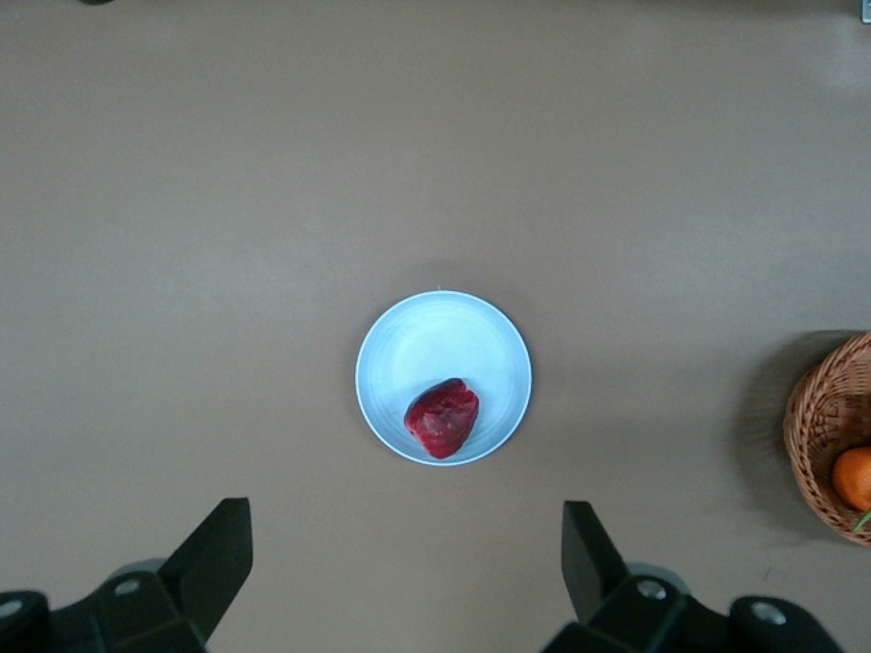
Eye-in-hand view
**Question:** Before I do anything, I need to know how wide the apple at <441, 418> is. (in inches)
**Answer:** That'd be about 3.0 in.

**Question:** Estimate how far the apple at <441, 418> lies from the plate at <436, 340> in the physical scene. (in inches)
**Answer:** My estimate is 4.3 in.

